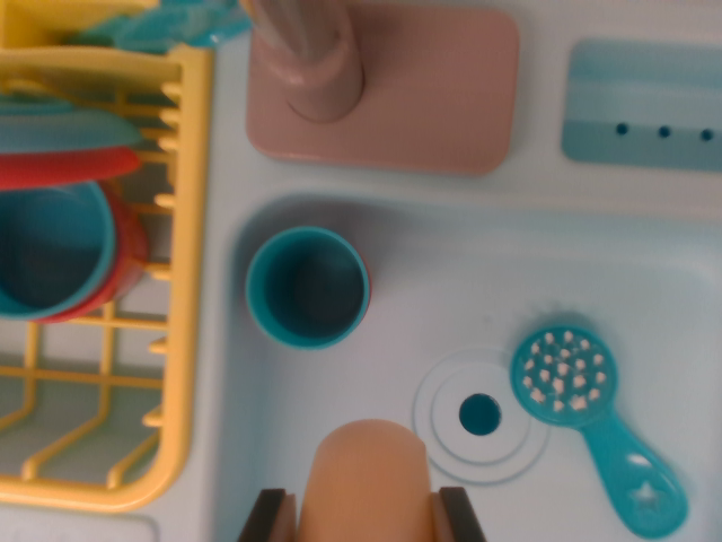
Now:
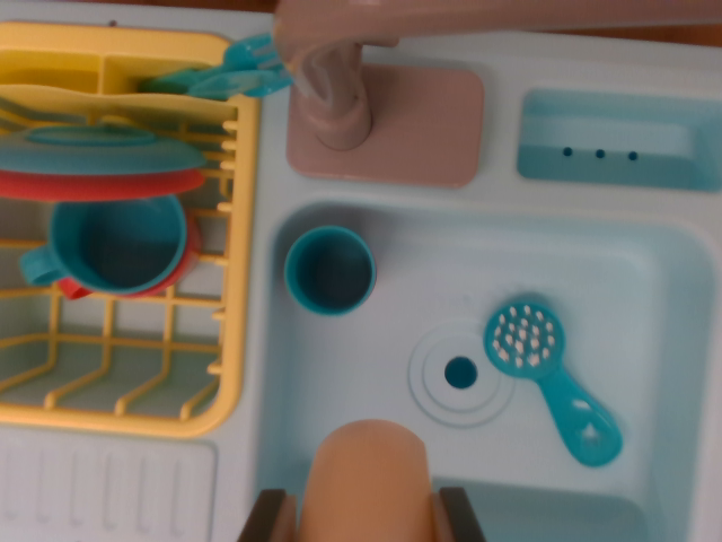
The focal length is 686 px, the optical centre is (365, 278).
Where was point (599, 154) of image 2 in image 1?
[663, 132]
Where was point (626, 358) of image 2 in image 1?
[694, 397]
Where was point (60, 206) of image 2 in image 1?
out of view
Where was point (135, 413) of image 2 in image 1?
[50, 478]
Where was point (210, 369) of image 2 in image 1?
[147, 421]
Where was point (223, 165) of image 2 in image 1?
[163, 143]
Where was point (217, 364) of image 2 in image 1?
[156, 413]
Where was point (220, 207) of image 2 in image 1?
[159, 200]
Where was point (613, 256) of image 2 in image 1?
[677, 266]
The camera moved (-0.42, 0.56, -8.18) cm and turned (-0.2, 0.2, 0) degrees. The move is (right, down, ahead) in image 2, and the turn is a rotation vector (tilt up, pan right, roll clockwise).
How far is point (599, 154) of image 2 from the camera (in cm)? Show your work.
Same point in image 1: (663, 132)
Lens distortion: small
Without the rotation = (663, 132) rotated by (0.2, -0.2, 0) degrees = (660, 130)
Disparity in x = 660 - 599 = 61 px
Pixels from centre = 660 - 365 = 295 px
Depth = (focal length * move right - pixels from centre * move ahead) / disparity = (686 * (-0.42) - 295 * (-8.18)) / 61 = (-288.12 - (-2413.1)) / 61 = 2124.98 / 61 = 34.8 cm
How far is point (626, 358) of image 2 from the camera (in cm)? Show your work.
Same point in image 1: (694, 397)
Lens distortion: small
Without the rotation = (694, 397) rotated by (0.2, -0.2, 0) degrees = (691, 394)
Disparity in x = 691 - 626 = 65 px
Pixels from centre = 691 - 365 = 326 px
Depth = (focal length * move right - pixels from centre * move ahead) / disparity = (686 * (-0.42) - 326 * (-8.18)) / 65 = (-288.12 - (-2666.68)) / 65 = 2378.56 / 65 = 36.6 cm
